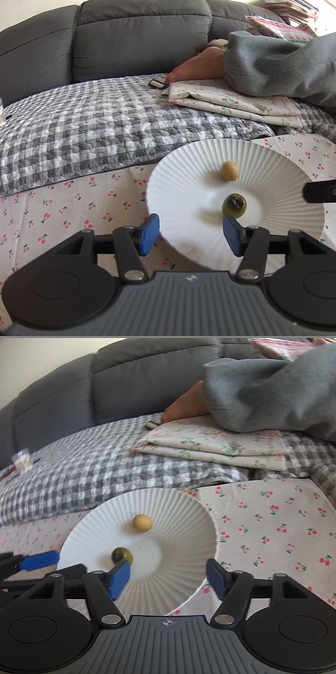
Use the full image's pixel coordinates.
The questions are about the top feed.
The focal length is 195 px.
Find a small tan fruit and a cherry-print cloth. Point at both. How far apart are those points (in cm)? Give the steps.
Small tan fruit: pixel (229, 171), depth ≈ 26.7 cm
Cherry-print cloth: pixel (63, 210), depth ≈ 22.8 cm
Difference in the image plane ≈ 24.1 cm
Depth difference = 26.7 - 22.8 = 3.9 cm
Distance = √(difference in the image plane² + depth difference²) = √(24.1² + 3.9²) = 24.4 cm
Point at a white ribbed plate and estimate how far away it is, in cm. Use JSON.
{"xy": [277, 203], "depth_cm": 24.1}
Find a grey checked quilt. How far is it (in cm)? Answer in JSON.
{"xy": [89, 127], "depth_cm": 29.9}
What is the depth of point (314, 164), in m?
0.319
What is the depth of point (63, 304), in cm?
3.9
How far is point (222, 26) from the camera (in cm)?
70.7
